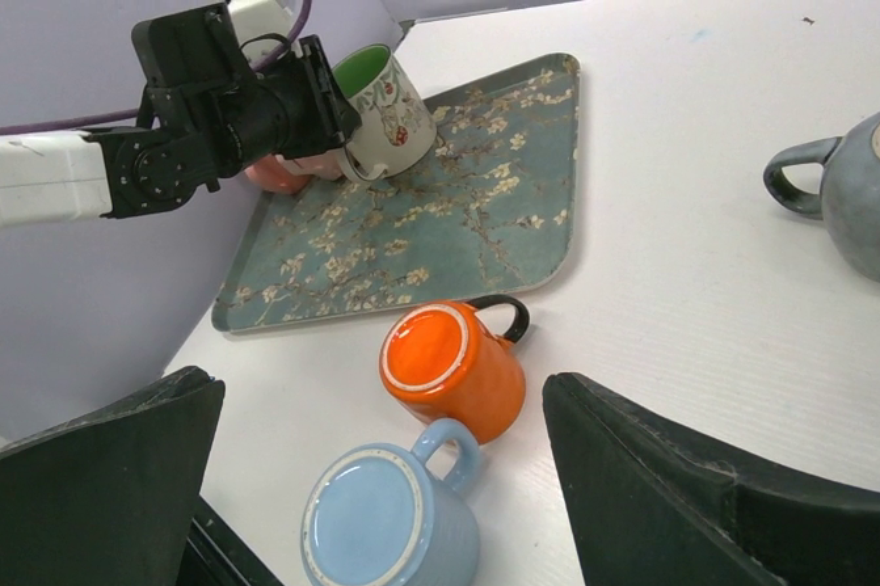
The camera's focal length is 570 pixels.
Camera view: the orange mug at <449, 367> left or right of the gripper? Right
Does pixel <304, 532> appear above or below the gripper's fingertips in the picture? Below
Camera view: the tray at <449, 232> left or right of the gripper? Right
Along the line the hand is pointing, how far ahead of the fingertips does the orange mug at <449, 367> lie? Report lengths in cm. 13.5cm
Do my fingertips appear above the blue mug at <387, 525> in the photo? Yes
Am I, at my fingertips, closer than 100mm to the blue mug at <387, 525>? No
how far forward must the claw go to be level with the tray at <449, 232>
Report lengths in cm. 34.1cm
